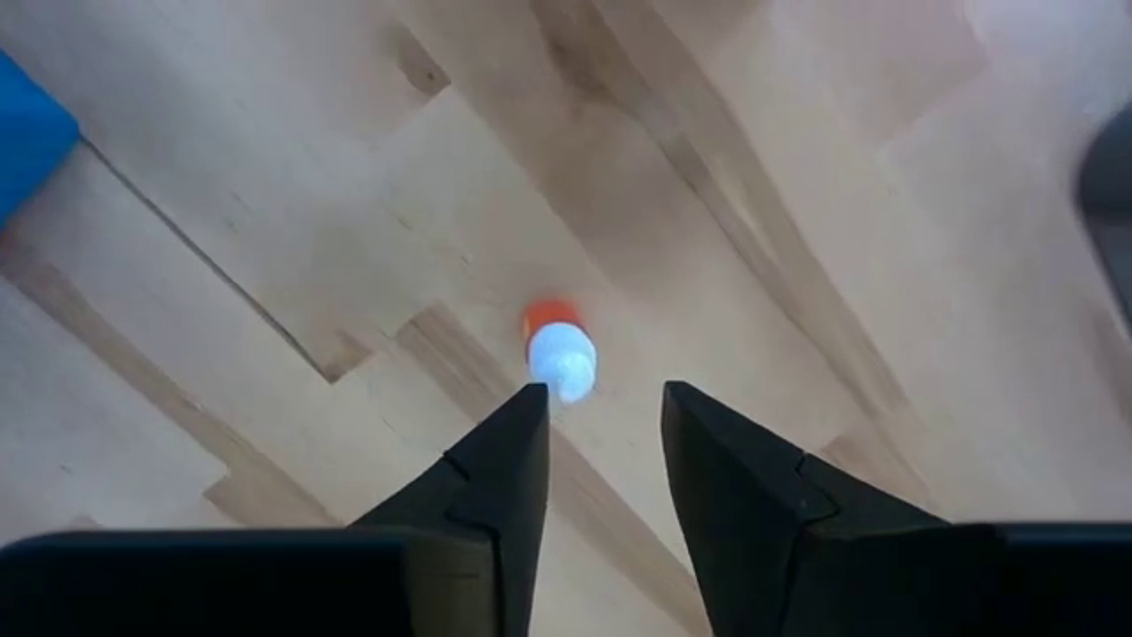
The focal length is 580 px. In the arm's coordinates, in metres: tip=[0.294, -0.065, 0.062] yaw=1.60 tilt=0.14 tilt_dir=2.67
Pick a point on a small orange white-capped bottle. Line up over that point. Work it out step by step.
Small orange white-capped bottle: at (558, 354)
Going straight down, the gripper lands at: (588, 334)
Error right in the picture ≈ -0.009 m
Error up in the picture ≈ -0.003 m
Picture right, in the arm's axes = (cos(yaw), sin(yaw)) = (cos(1.60), sin(1.60)) = (-0.029, 1.000)
Picture up, in the arm's axes = (-sin(yaw), cos(yaw)) = (-1.000, -0.029)
Move = error right × picture right + error up × picture up = -0.009 × (-0.029, 1.000) + (-0.003) × (-1.000, -0.029) = (0.003, -0.009) m
Target = tip + move = (0.294, -0.065) + (0.003, -0.009) = (0.297, -0.074) m
Length of the move = √(0.003² + (-0.009)²) = 0.009 m
Lined up already (within 0.02 m)? 0.009 < 0.02, so yes
